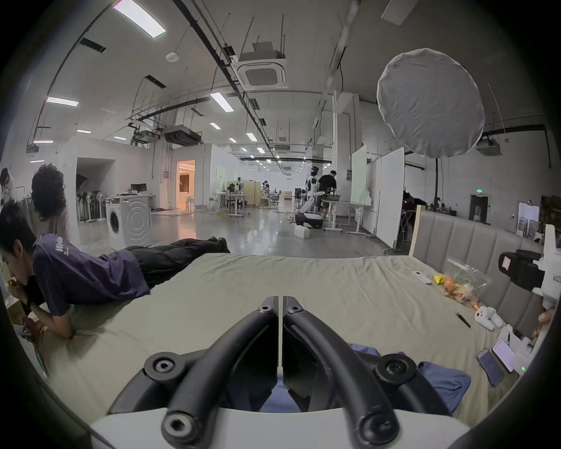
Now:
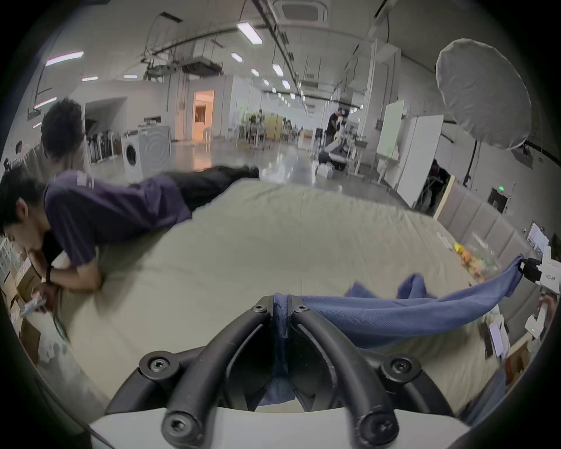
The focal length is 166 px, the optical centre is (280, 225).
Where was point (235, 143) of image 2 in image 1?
[217, 212]
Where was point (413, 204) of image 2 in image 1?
[394, 244]
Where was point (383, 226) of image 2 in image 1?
[343, 283]
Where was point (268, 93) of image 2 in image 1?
[247, 160]
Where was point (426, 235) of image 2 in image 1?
[397, 279]
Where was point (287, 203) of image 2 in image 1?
[241, 275]
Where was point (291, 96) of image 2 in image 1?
[267, 160]
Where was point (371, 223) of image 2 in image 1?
[328, 284]
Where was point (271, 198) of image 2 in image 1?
[227, 271]
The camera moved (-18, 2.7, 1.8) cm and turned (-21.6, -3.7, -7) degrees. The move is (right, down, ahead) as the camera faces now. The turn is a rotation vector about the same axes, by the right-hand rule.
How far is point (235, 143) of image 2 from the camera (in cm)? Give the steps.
Same point in image 1: (217, 212)
Lens distortion: too large to triangulate
Depth ≈ 586.7 cm
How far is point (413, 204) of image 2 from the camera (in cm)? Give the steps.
Same point in image 1: (394, 244)
Lens distortion: too large to triangulate
Depth ≈ 228.4 cm
